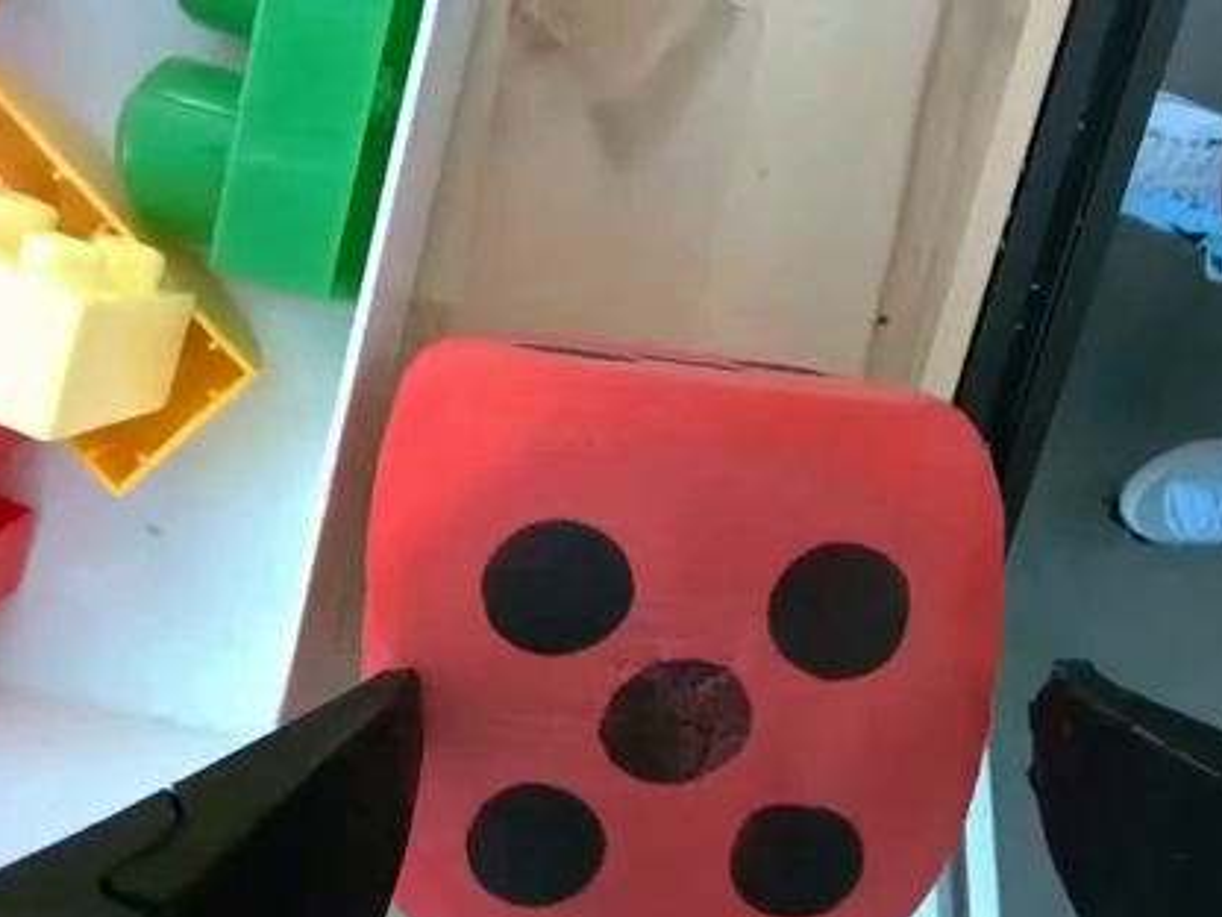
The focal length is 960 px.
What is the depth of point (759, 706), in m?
0.112
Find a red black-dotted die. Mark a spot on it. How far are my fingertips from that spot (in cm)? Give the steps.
Where the fingertips would meet: pixel (725, 703), depth ≈ 11.0 cm
Red black-dotted die: pixel (674, 692), depth ≈ 11.1 cm
Ahead = object depth - fingertip depth = 11.1 - 11.0 = 0.1 cm
Right of the fingertips ≈ -0.6 cm
Down from the fingertips ≈ -0.1 cm
Straight-line distance = √(ahead² + right² + down²) = √(0.1² + (-0.6)² + (-0.1)²) = 0.6 cm
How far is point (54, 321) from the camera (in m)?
0.117
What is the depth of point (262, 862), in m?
0.070
